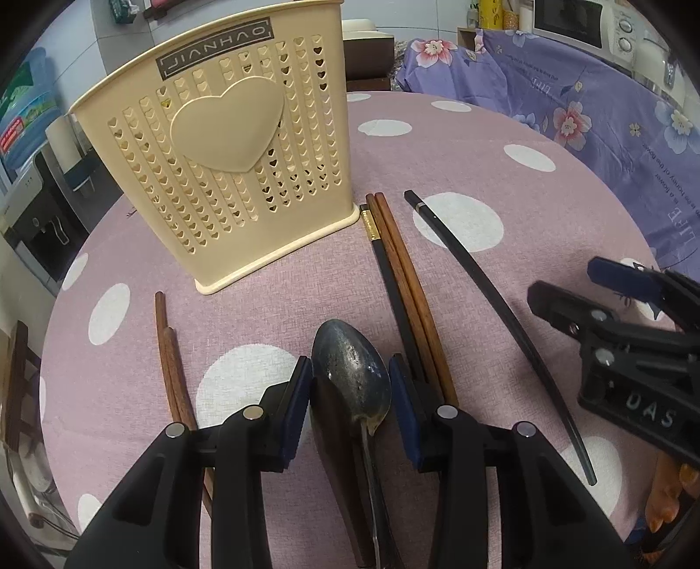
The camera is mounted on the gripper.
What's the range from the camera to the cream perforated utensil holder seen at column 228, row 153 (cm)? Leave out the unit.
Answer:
11.2
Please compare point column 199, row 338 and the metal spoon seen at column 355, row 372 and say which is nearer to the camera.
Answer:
metal spoon seen at column 355, row 372
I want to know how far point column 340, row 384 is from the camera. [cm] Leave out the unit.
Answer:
10.4
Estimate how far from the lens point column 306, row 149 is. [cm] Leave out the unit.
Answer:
13.6
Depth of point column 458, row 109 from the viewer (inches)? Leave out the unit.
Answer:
13.7
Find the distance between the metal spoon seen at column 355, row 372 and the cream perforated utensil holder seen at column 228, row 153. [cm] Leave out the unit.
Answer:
12.0
